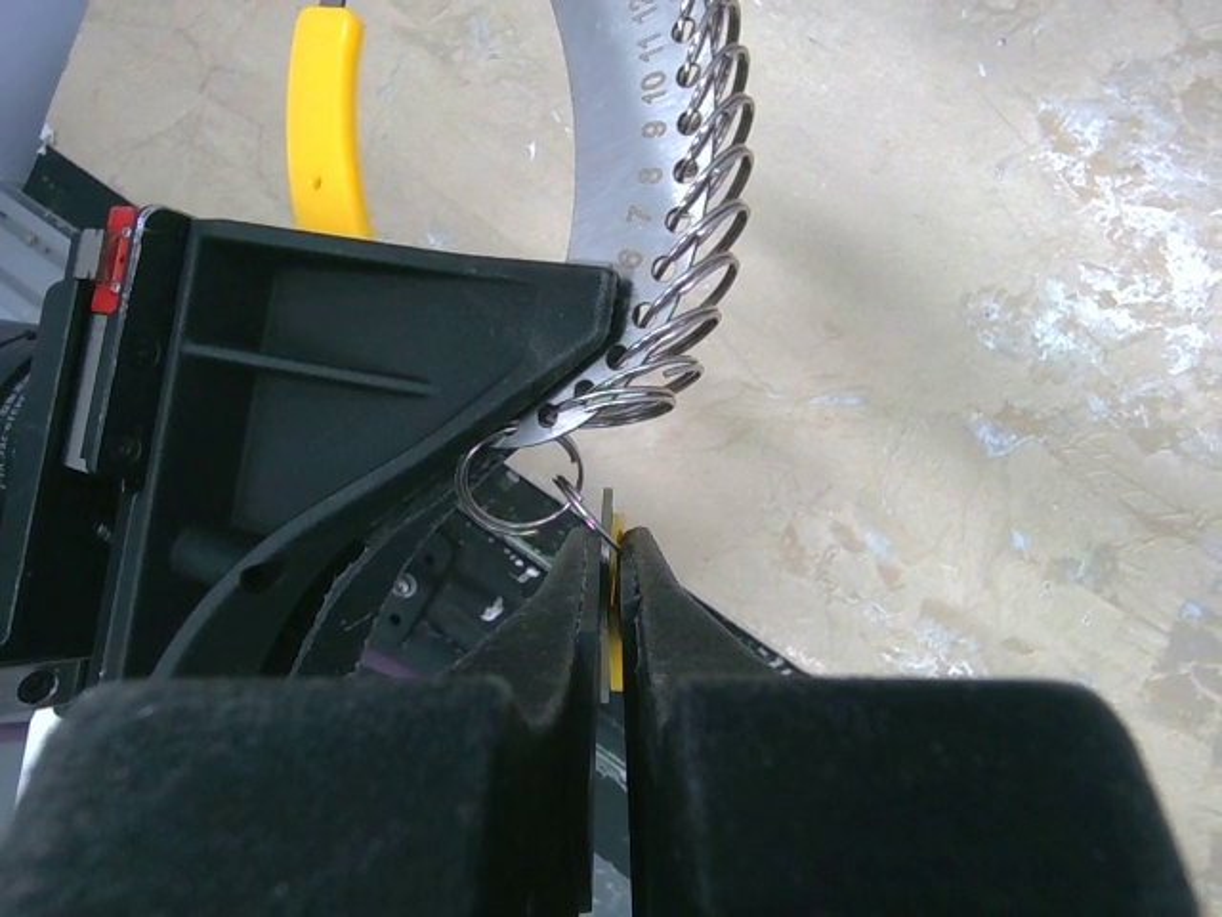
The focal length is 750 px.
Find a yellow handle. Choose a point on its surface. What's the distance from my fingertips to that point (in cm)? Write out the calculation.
Where the fingertips would meet: pixel (617, 548), depth ≈ 15.0 cm
Yellow handle: pixel (327, 115), depth ≈ 15.2 cm
Ahead = object depth - fingertip depth = 15.2 - 15.0 = 0.2 cm
Right of the fingertips ≈ -6.0 cm
Down from the fingertips ≈ -8.8 cm
Straight-line distance = √(ahead² + right² + down²) = √(0.2² + (-6.0)² + (-8.8)²) = 10.7 cm
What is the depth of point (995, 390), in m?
0.333
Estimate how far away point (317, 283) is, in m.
0.141
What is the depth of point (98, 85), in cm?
43.8
